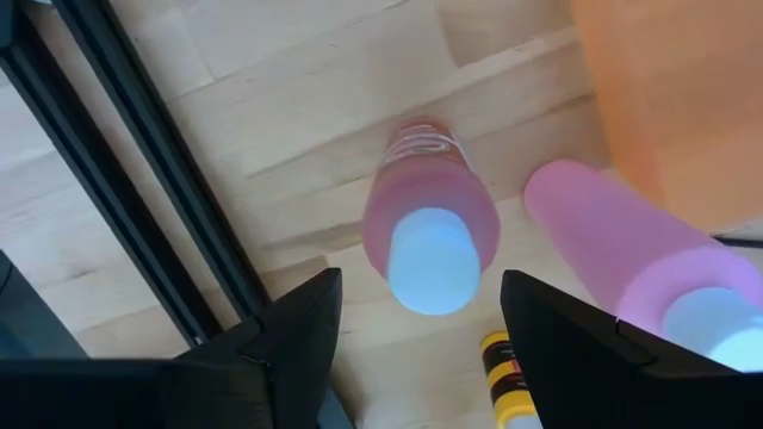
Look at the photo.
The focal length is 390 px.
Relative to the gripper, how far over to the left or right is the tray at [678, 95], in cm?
17.2 centimetres right, roughly.

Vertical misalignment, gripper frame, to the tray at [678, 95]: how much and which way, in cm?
Estimate: 4.6 centimetres up.

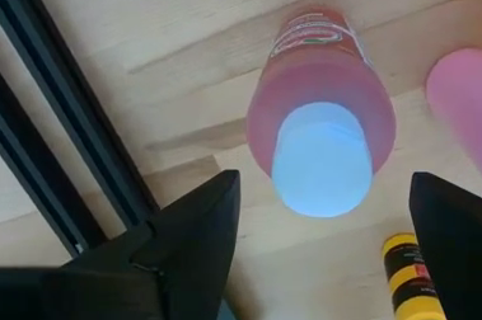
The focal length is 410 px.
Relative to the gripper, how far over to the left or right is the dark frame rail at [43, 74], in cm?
16.3 centimetres left, roughly.

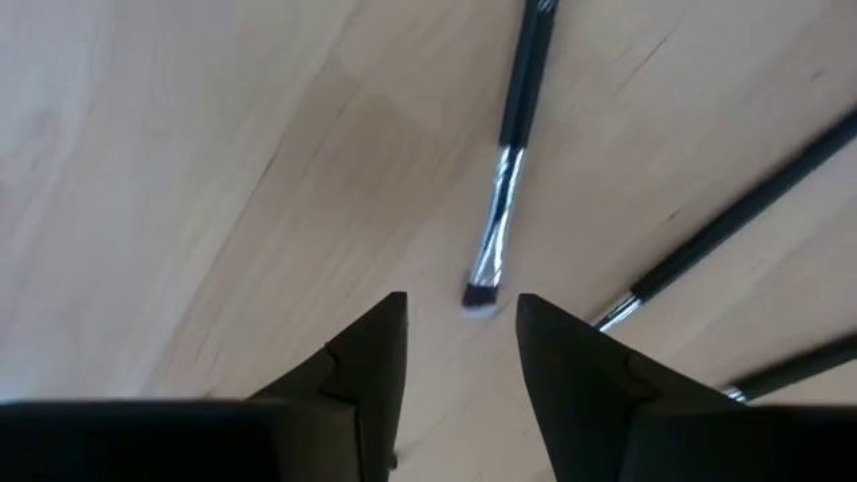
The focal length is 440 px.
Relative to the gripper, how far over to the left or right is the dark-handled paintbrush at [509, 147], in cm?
1.2 centimetres right, roughly.

